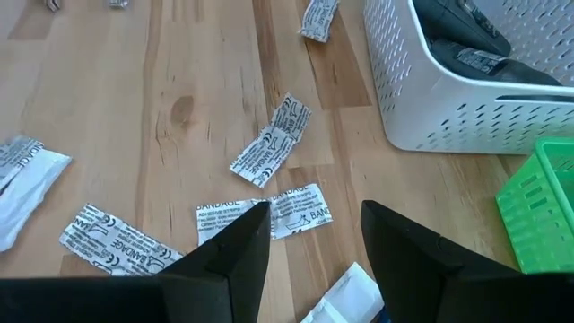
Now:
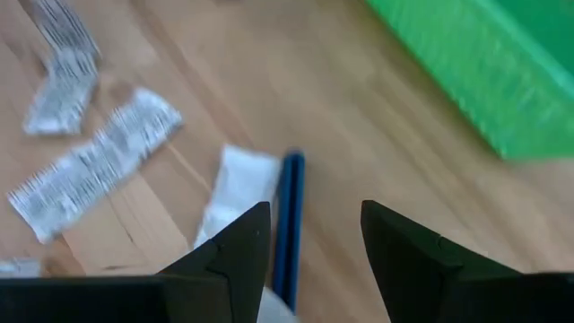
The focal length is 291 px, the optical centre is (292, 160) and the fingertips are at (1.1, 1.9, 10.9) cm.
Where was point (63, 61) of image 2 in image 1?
[274, 134]
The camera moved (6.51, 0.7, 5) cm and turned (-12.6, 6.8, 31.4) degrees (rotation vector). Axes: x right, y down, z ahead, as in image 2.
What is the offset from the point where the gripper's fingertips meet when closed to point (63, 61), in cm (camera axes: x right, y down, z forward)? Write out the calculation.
Match in image 1: (274, 134)
Lens distortion: small
Corrected for the turn = (274, 134) rotated by (12.6, -6.8, -31.4) degrees = (210, 93)
Disparity in x = 210 − 63 = 147 px
Pixels from centre = 210 − 292 = -82 px
Depth = (focal length × move right − pixels from centre × move ahead) / disparity = (291 × 6.51 − (-82) × 5) / 147 = (1894.41 − (-410)) / 147 = 2304.41 / 147 = 15.7 cm
Right of the camera ≈ -12.6 cm
Down from the camera ≈ -5.4 cm
Offset = (right, down, depth) − fingertips = (-12.6, -5.4, 15.7) − (1.1, 1.9, 10.9) = (-13.7, -7.3, 4.8) cm
If I closed now, would that point be between the fingertips? no
